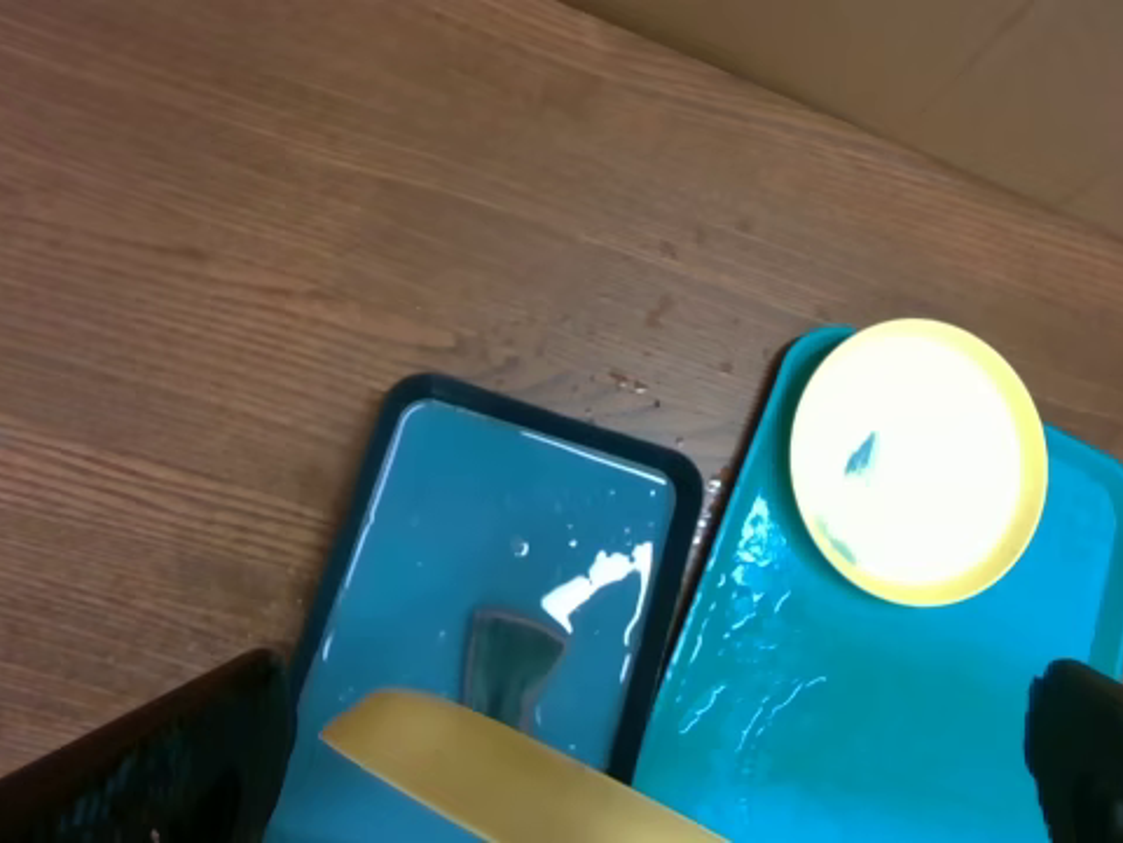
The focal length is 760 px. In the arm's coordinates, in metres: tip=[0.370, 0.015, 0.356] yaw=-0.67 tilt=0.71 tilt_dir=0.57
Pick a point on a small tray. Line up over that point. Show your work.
Small tray: pixel (499, 563)
Going straight down, the gripper lands at: (486, 608)
Offset right in the picture ≈ 0.007 m
Offset up in the picture ≈ 0.026 m
Picture right, in the arm's axes = (cos(yaw), sin(yaw)) = (cos(-0.67), sin(-0.67)) = (0.784, -0.621)
Picture up, in the arm's axes = (-sin(yaw), cos(yaw)) = (0.621, 0.784)
Move = offset right × picture right + offset up × picture up = 0.007 × (0.784, -0.621) + 0.026 × (0.621, 0.784) = (0.022, 0.016) m
New position = tip + move = (0.370, 0.015) + (0.022, 0.016) = (0.392, 0.031) m
Length of the move = √(0.022² + 0.016²) = 0.027 m
Already lined up (within 0.02 m)? 0.027 ≥ 0.02, so no
